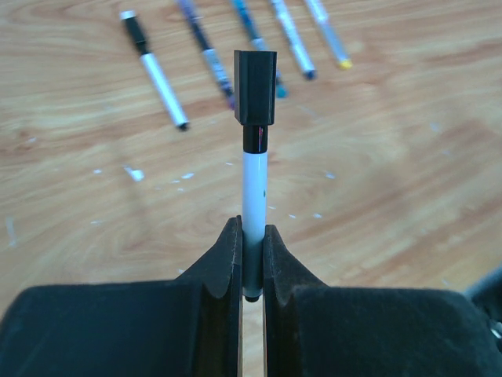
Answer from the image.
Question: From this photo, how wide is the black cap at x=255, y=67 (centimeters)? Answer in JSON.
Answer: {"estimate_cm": 1.2}

